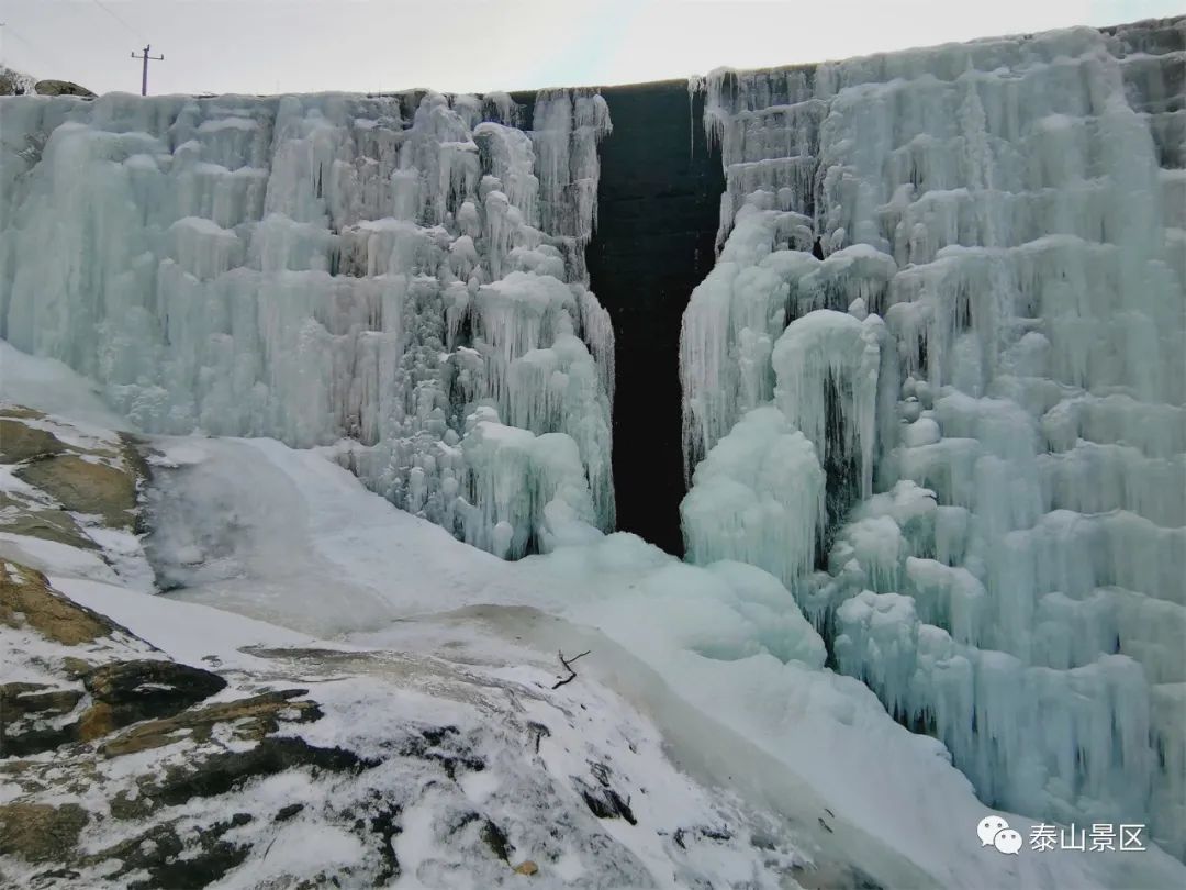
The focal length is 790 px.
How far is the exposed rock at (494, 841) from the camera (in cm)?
286.1
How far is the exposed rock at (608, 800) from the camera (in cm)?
344.5
